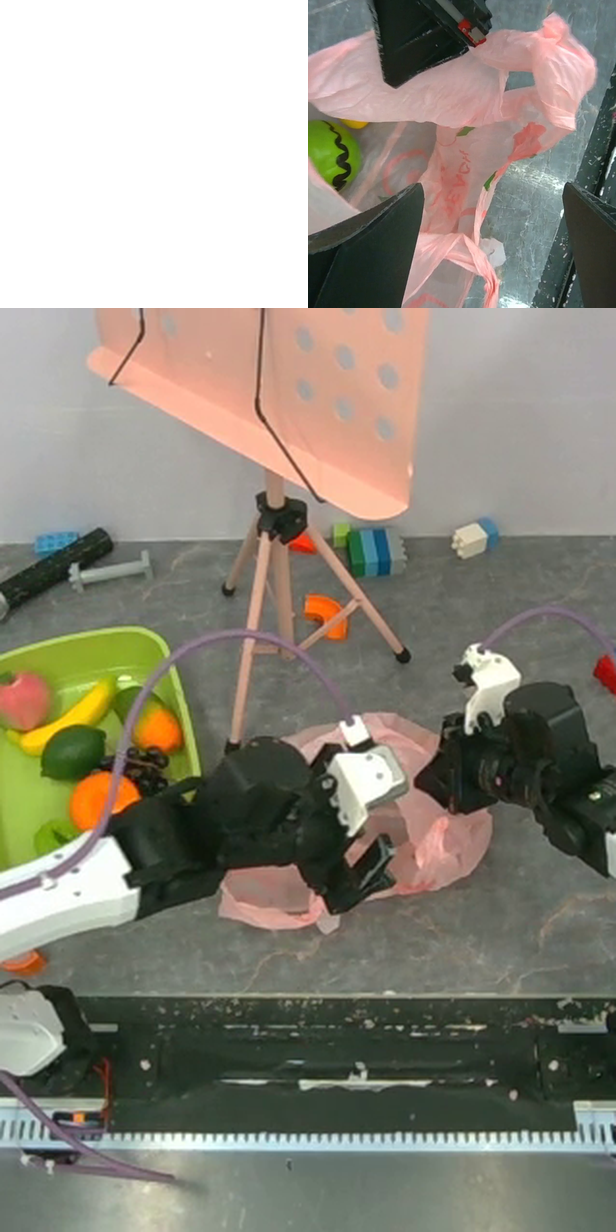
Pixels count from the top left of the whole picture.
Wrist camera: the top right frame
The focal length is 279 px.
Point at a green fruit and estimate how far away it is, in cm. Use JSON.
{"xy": [329, 151], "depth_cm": 27.1}
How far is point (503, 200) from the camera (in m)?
0.34
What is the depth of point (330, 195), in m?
0.21
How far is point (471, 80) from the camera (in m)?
0.23
